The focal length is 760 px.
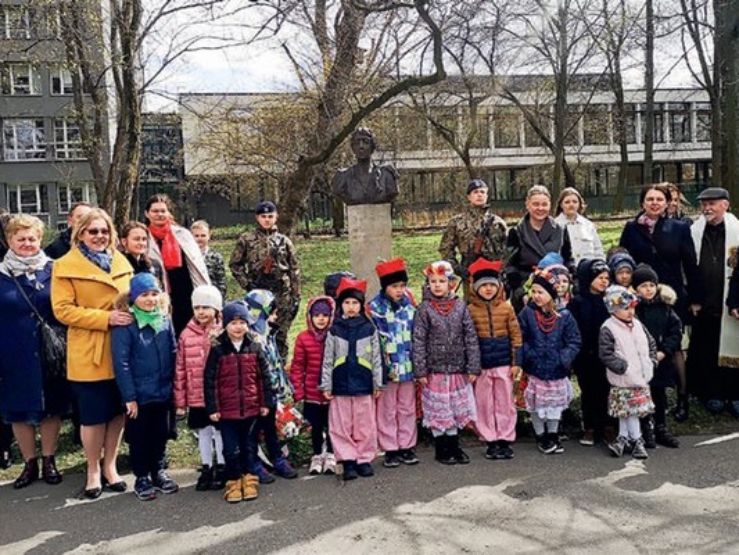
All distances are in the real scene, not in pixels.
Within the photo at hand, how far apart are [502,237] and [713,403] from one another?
2376 mm

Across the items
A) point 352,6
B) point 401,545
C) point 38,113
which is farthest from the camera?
point 38,113

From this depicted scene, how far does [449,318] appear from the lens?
5.51 meters

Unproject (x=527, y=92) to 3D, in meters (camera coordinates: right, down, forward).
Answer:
(7.64, -8.95, 36.73)

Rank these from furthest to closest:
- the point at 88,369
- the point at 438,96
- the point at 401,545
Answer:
the point at 438,96, the point at 88,369, the point at 401,545

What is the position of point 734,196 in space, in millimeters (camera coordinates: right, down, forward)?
(4381, -975, 9181)

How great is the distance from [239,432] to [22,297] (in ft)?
5.75

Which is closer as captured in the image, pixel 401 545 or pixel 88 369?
pixel 401 545

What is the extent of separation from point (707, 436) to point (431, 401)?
2380 mm

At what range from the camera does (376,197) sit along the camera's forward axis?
7163 mm

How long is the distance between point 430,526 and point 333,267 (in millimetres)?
14322

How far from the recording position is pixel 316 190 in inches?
1195

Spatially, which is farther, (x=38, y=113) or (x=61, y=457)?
(x=38, y=113)

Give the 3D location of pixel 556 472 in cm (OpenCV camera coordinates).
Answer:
(131, 136, 530)

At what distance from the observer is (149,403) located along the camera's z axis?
4.99 meters

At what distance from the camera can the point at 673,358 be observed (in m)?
6.14

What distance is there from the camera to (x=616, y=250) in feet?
20.6

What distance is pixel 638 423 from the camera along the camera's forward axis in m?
5.69

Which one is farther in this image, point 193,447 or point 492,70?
point 492,70

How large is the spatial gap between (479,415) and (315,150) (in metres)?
9.95

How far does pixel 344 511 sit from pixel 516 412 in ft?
6.01

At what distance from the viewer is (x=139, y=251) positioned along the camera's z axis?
564 cm

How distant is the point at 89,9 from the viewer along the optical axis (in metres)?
14.7
